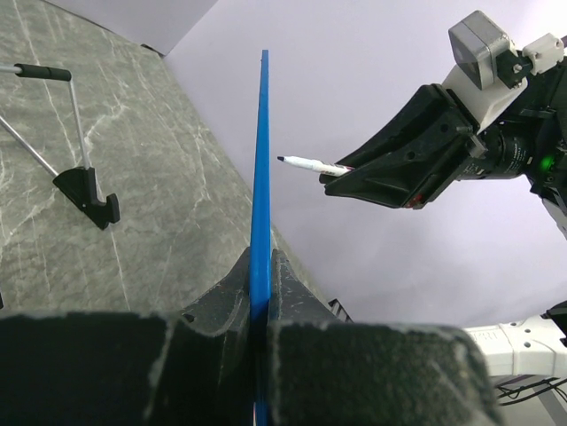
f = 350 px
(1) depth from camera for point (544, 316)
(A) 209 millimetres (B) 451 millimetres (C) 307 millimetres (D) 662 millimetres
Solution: (B) 451 millimetres
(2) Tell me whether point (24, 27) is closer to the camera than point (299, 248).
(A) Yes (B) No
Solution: (A) Yes
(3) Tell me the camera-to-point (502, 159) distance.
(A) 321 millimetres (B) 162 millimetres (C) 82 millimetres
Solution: (A) 321 millimetres
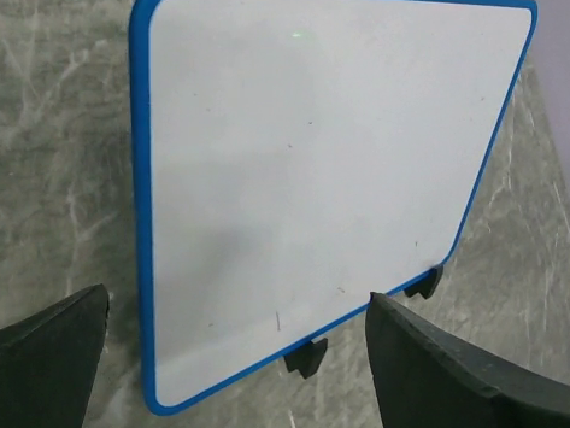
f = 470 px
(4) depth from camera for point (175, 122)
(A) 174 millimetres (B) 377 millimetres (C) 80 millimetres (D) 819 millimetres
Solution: (A) 174 millimetres
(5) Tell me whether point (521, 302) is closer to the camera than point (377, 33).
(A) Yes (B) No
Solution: (B) No
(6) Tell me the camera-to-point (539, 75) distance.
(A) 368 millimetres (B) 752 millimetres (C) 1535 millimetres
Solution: (B) 752 millimetres
